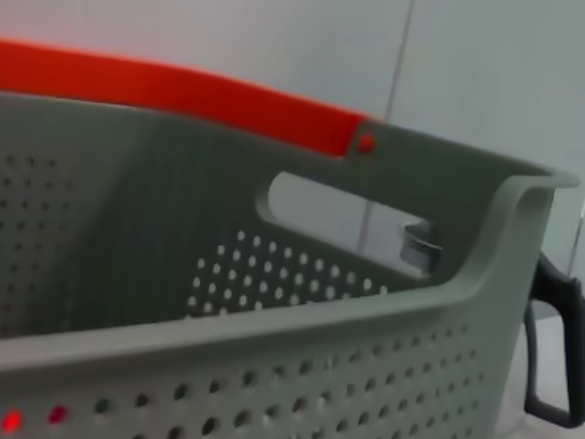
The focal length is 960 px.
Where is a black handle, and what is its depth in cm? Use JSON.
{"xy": [554, 287], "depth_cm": 59.6}
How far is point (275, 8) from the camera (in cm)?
56.5
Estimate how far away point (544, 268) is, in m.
0.60
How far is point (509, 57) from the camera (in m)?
0.79
